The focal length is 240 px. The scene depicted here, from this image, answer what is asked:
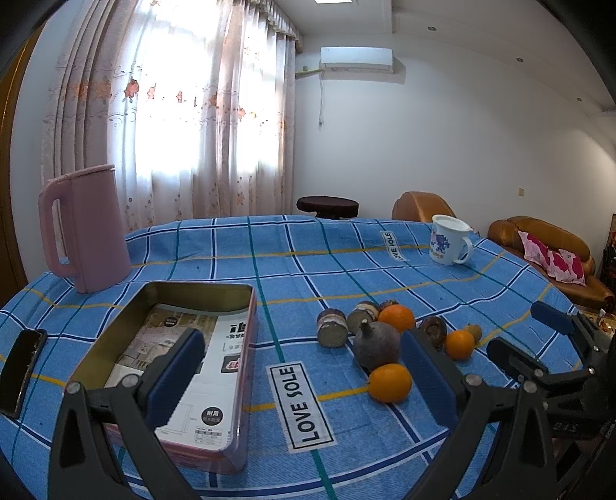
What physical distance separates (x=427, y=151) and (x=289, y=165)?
152.5 centimetres

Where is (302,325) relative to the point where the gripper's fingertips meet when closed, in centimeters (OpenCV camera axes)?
(0.2, 4.0, 14.5)

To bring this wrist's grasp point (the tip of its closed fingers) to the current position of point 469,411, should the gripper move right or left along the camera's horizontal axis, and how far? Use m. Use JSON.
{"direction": "right", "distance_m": 0.050}

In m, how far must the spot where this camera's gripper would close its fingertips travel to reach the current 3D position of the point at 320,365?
0.111

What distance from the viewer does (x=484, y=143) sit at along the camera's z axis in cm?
179.1

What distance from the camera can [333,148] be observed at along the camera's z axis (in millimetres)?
2380

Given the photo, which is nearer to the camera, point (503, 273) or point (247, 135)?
point (503, 273)

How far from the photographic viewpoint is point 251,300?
0.777 ft

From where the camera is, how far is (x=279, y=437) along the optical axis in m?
0.143

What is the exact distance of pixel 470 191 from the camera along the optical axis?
6.747 feet

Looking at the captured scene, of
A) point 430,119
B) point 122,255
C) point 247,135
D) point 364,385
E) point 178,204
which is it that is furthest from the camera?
point 430,119

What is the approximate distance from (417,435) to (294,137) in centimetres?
270.7

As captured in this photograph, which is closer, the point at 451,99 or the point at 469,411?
the point at 469,411

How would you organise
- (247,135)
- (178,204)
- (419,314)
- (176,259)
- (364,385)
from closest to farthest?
(364,385)
(419,314)
(176,259)
(178,204)
(247,135)

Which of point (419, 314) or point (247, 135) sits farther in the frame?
point (247, 135)

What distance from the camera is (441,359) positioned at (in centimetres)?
7.4

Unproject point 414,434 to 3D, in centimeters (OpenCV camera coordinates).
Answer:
(9.2, 13.9, 13.6)

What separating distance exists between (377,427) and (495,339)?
0.370ft

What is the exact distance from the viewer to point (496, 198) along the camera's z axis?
196.2cm

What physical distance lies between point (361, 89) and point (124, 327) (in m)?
2.825

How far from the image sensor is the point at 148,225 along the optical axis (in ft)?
3.281

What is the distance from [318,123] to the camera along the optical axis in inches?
91.03

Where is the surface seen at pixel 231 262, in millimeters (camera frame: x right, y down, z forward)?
(-128, -2, 424)

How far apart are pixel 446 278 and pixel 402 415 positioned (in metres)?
0.330

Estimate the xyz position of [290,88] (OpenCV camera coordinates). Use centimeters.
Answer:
(-11.3, -187.1, 201.1)

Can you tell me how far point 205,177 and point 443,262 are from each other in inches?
53.09

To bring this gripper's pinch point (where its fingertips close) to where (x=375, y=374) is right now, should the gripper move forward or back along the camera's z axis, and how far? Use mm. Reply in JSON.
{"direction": "forward", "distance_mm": 47}
